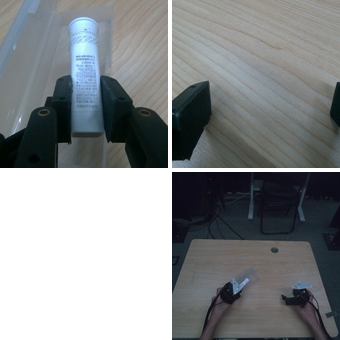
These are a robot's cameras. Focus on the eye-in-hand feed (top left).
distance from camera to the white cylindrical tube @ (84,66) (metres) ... 0.10
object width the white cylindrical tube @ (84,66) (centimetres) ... 2
